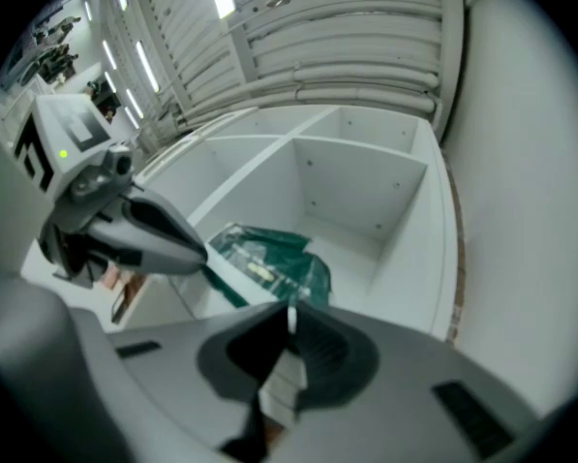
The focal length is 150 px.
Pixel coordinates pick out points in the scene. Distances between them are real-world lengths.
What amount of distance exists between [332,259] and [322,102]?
1.199 metres

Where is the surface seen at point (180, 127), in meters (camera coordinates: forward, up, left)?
(2.206, 2.131, 2.228)

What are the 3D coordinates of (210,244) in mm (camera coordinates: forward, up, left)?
(163, -16, 94)

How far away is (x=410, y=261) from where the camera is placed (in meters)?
0.141

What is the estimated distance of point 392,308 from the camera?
0.436 feet

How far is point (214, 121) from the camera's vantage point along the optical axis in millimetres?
630

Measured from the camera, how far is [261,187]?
0.847 ft

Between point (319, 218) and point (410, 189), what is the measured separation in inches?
10.09

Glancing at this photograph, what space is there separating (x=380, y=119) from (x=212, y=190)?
0.673 meters

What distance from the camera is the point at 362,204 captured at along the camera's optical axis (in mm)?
304

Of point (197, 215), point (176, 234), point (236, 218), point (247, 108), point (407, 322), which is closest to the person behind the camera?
point (407, 322)

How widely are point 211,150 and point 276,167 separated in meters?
0.400

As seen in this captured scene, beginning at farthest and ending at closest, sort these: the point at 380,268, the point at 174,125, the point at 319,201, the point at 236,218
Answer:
the point at 174,125 > the point at 319,201 > the point at 380,268 > the point at 236,218

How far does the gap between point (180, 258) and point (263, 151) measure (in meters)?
0.238

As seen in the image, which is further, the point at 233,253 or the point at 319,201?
the point at 319,201

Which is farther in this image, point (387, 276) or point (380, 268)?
point (380, 268)

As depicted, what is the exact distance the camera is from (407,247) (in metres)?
0.172

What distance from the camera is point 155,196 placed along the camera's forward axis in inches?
4.65

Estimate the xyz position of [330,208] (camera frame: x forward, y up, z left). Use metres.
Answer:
(0.377, 0.061, -0.111)

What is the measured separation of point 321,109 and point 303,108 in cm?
7.8

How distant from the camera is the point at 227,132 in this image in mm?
513

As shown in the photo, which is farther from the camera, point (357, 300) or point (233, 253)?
point (357, 300)

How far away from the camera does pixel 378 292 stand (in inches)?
8.67
